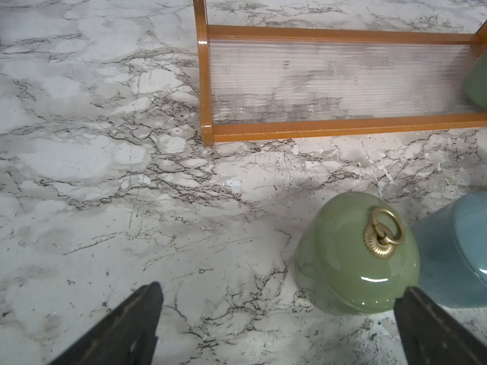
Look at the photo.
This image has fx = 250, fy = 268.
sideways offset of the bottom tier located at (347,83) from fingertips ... right: 10.3 cm
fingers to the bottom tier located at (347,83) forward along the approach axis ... 30.4 cm
